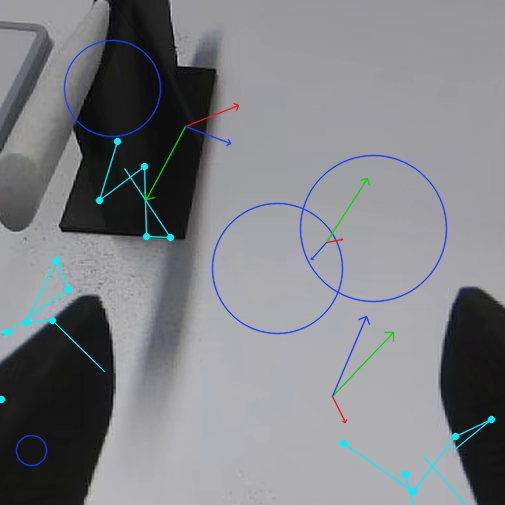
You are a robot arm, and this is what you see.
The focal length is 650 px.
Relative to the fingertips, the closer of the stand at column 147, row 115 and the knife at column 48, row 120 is the knife.
